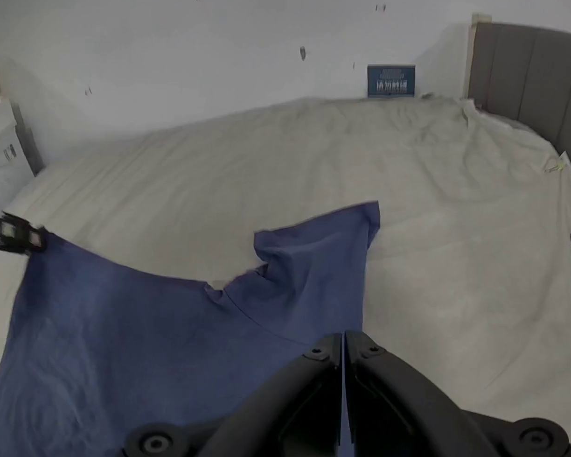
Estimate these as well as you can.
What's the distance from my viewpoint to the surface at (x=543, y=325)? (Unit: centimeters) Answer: about 16.7 centimetres
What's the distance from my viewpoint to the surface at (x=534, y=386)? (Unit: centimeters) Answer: about 13.4 centimetres
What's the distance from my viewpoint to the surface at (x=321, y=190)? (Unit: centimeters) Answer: about 39.9 centimetres
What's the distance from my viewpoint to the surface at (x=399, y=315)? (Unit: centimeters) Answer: about 23.2 centimetres
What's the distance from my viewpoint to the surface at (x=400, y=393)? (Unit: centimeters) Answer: about 5.8 centimetres
